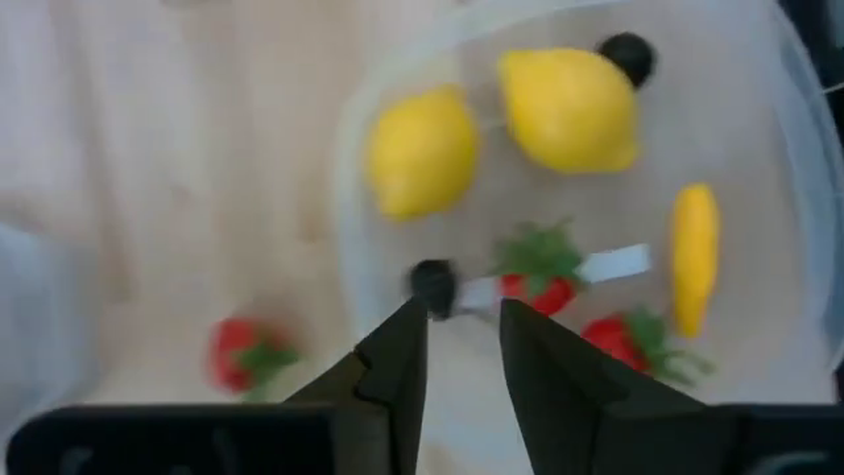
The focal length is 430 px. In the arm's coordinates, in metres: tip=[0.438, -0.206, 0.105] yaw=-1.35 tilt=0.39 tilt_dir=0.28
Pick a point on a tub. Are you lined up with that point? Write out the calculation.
Tub: at (791, 158)
Spot straight below the gripper: (454, 293)
Gap right in the picture ≈ 0.151 m
Gap up in the picture ≈ 0.058 m
Picture right, in the arm's axes = (cos(yaw), sin(yaw)) = (cos(-1.35), sin(-1.35)) = (0.219, -0.976)
Picture up, in the arm's axes = (-sin(yaw), cos(yaw)) = (0.976, 0.219)
Move = gap right × picture right + gap up × picture up = 0.151 × (0.219, -0.976) + 0.058 × (0.976, 0.219) = (0.090, -0.135) m
New position = tip + move = (0.438, -0.206) + (0.090, -0.135) = (0.528, -0.341) m
Distance to move = √(0.090² + (-0.135)²) = 0.162 m
Lined up (within 0.02 m)? 0.162 ≥ 0.02, so no
